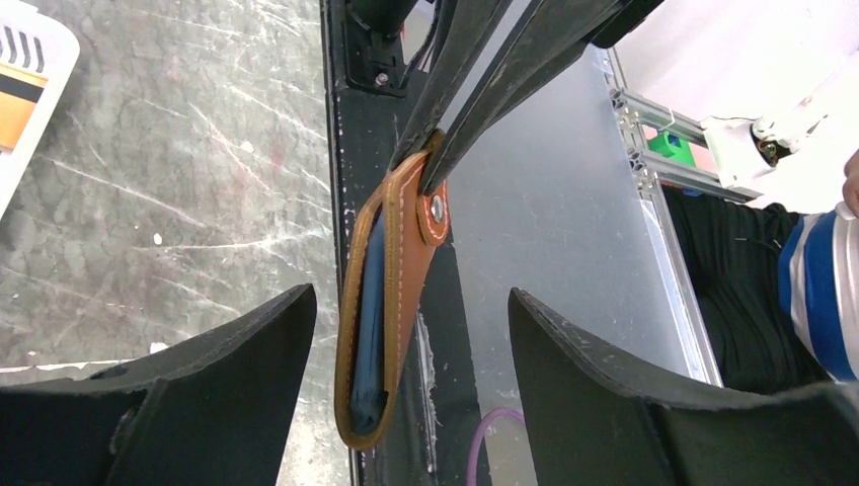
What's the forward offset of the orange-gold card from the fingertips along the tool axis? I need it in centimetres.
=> 17.8
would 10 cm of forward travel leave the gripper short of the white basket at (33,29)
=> Yes.
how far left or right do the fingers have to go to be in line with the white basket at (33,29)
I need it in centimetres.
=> left: 25.3
